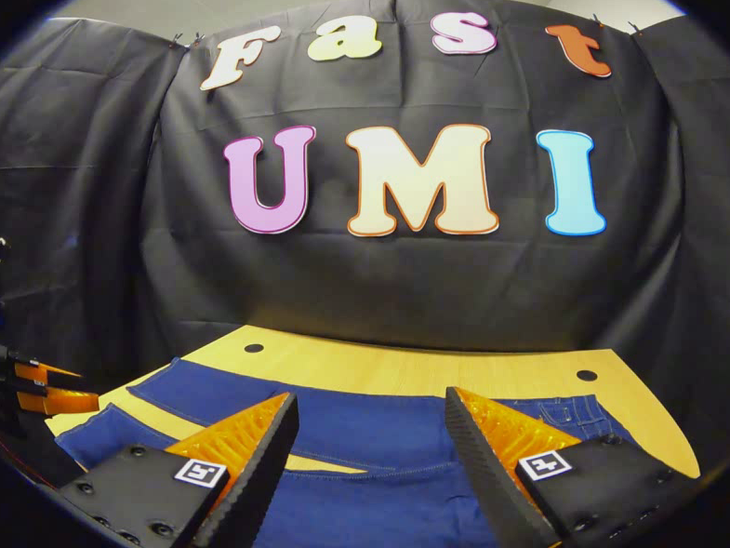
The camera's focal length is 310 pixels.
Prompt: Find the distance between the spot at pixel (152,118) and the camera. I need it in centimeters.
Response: I'd say 75.5 cm.

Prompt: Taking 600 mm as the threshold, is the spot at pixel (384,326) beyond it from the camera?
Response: Yes.

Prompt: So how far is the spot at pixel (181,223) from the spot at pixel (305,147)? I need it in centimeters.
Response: Straight line: 51.6 cm.

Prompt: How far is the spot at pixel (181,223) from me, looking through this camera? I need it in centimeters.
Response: 85.5 cm from the camera.

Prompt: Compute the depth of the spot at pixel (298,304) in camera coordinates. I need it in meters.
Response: 0.812 m from the camera.

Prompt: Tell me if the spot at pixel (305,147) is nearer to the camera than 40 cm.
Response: No.

